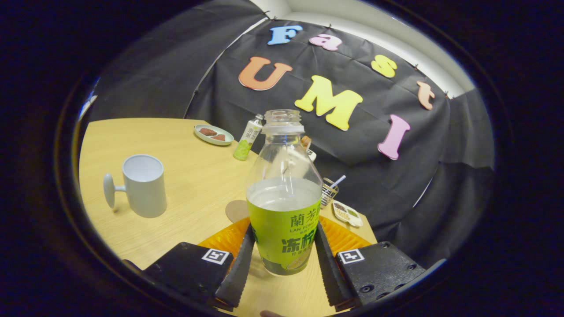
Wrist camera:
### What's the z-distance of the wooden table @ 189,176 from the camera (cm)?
Its depth is about 32.8 cm.

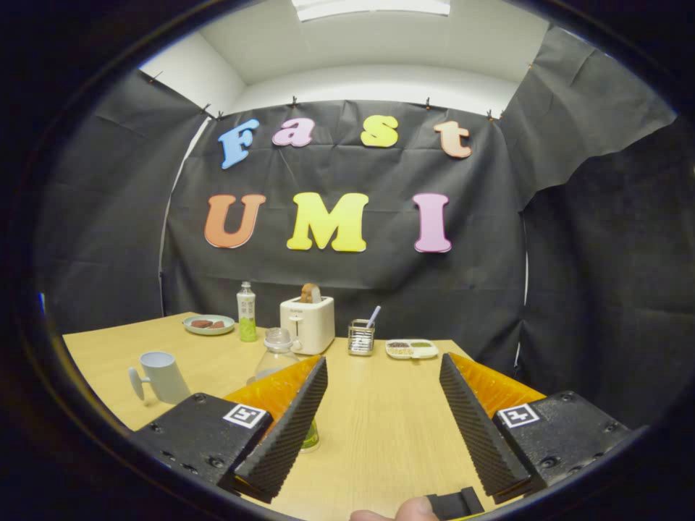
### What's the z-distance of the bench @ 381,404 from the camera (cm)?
Its depth is about 35.8 cm.

